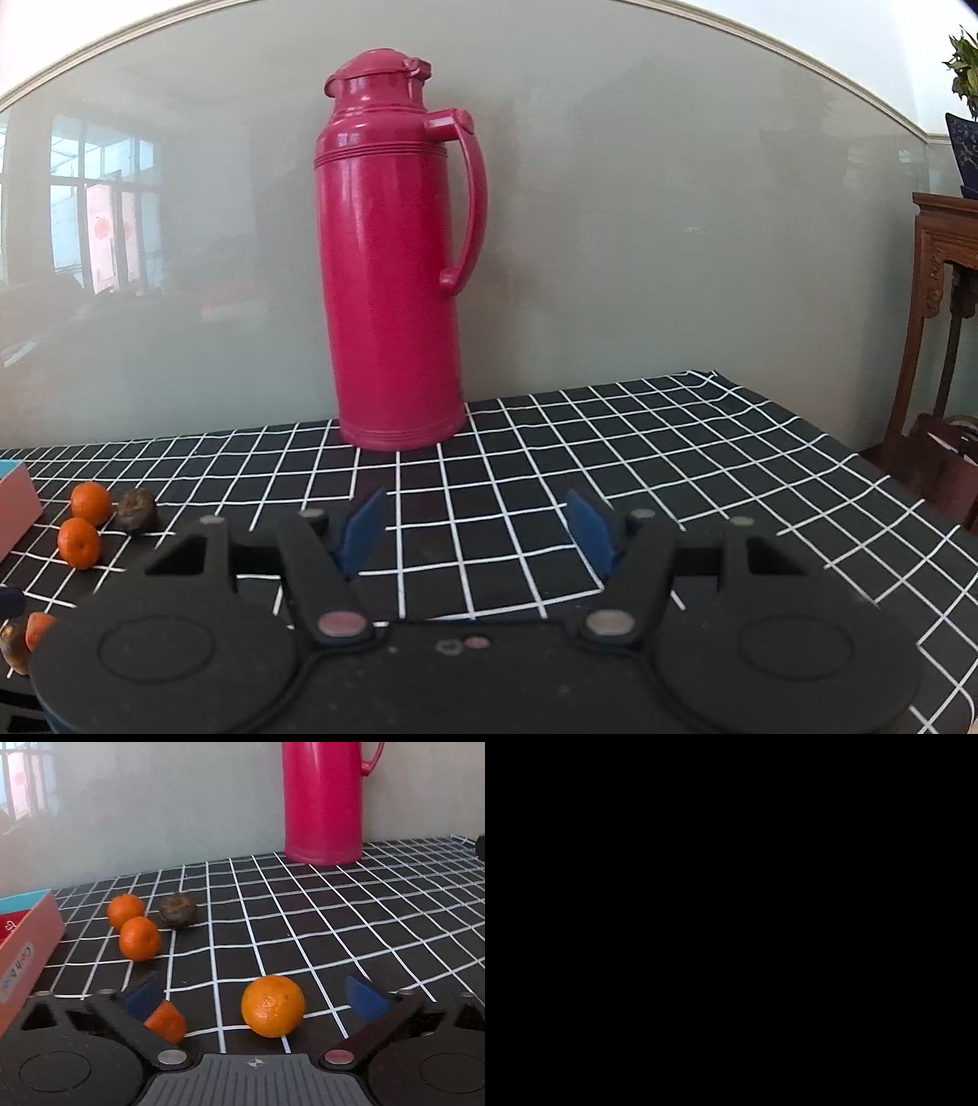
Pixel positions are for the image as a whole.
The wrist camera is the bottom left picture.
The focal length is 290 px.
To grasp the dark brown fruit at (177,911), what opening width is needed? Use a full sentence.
The span of the dark brown fruit at (177,911) from edge to edge is 4.0 cm.
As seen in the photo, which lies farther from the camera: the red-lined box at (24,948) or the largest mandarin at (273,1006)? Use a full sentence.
Of the red-lined box at (24,948) and the largest mandarin at (273,1006), the more distant from the viewpoint is the red-lined box.
